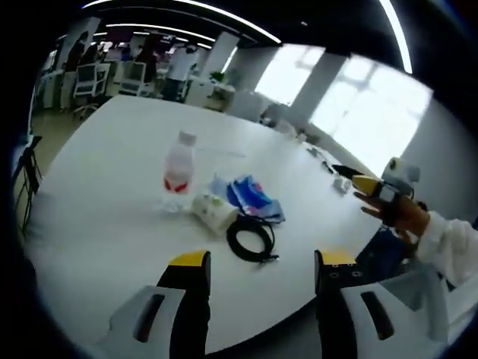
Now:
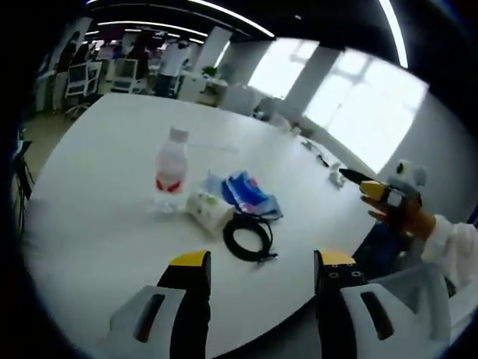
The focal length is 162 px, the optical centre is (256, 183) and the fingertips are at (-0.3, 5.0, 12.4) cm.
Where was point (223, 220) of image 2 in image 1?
[226, 222]
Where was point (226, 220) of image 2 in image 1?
[230, 222]
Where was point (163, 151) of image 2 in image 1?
[172, 154]
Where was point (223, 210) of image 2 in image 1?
[227, 211]
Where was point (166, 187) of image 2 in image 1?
[174, 187]
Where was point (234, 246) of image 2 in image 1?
[237, 247]
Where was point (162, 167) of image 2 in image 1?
[170, 169]
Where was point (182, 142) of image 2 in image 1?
[190, 146]
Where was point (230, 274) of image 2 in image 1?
[232, 274]
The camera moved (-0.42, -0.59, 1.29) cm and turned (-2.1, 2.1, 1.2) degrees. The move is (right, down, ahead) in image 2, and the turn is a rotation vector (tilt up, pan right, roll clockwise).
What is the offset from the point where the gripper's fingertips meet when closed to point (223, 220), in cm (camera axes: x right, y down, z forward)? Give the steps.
Match in image 1: (226, 222)
Lens distortion: small
Corrected for the turn = (226, 222) rotated by (2.1, -2.1, -1.2) degrees = (221, 217)
Disparity in y = 217 - 220 = -3 px, too small to triangulate
Estimated depth: about 30.1 cm
Right of the camera: about -6.5 cm
Down from the camera: about 7.1 cm
From the fingertips = (right, down, depth) - fingertips = (-6.5, 7.1, 30.1) - (-0.3, 5.0, 12.4) = (-6.2, 2.1, 17.7) cm
Between the fingers? no
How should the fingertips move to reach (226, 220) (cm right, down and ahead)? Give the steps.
Match in image 1: (230, 222)
Lens distortion: small
Corrected for the turn = (230, 222) rotated by (2.1, -2.1, -1.2) degrees = (225, 217)
Disparity in y = 217 - 220 = -3 px, too small to triangulate
Estimated depth: about 33.0 cm
Right of the camera: about -6.3 cm
Down from the camera: about 7.8 cm
From the fingertips = (right, down, depth) - fingertips = (-6.3, 7.8, 33.0) - (-0.3, 5.0, 12.4) = (-6.0, 2.8, 20.6) cm
Between the fingers? no
